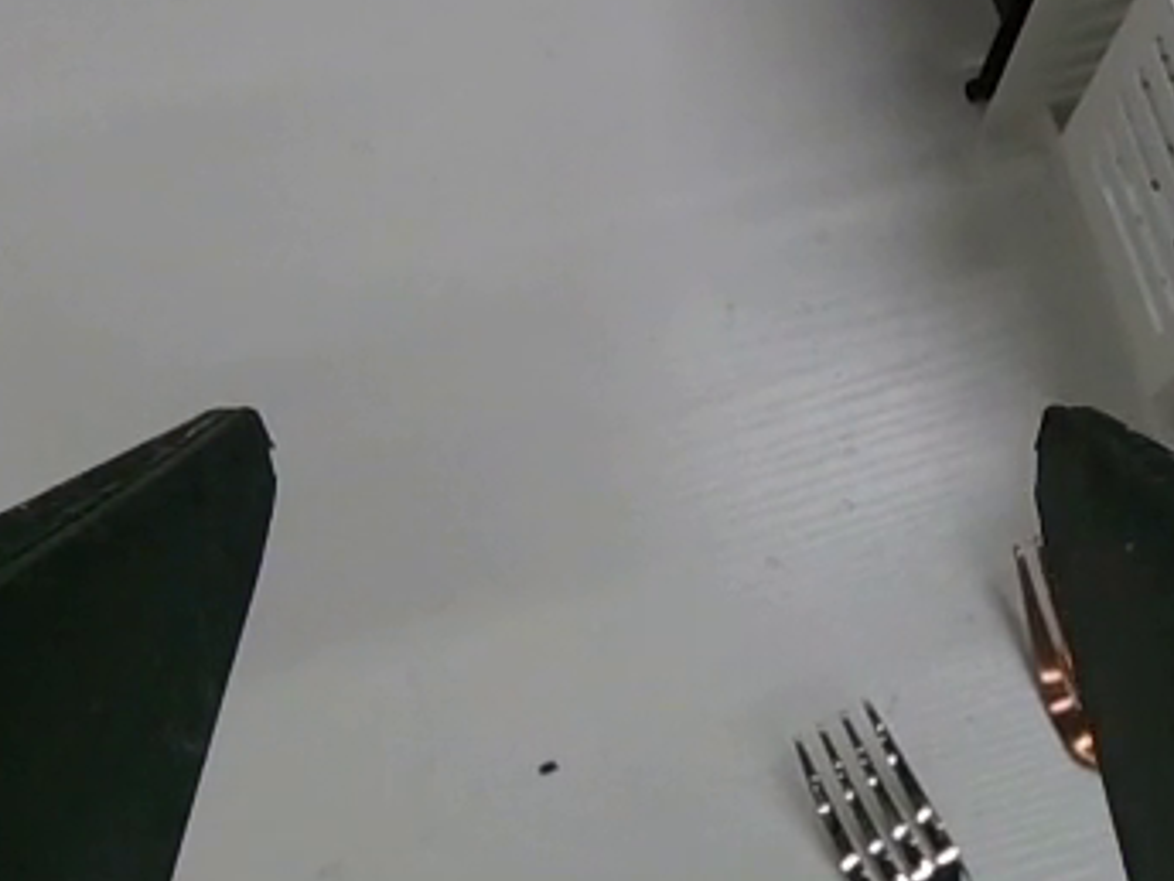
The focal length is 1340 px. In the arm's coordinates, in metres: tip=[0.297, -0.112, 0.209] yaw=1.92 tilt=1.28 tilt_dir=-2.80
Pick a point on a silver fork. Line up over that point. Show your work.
Silver fork: pixel (902, 862)
Going straight down, the gripper lands at: (676, 657)
Offset right in the picture ≈ 0.053 m
Offset up in the picture ≈ -0.048 m
Picture right, in the arm's axes = (cos(yaw), sin(yaw)) = (cos(1.92), sin(1.92)) = (-0.342, 0.940)
Picture up, in the arm's axes = (-sin(yaw), cos(yaw)) = (-0.940, -0.342)
Move = offset right × picture right + offset up × picture up = 0.053 × (-0.342, 0.940) + (-0.048) × (-0.940, -0.342) = (0.027, 0.066) m
New position = tip + move = (0.297, -0.112) + (0.027, 0.066) = (0.324, -0.046) m
Distance to move = √(0.027² + 0.066²) = 0.071 m
Lined up to begin with (within 0.02 m)? 0.071 ≥ 0.02, so no
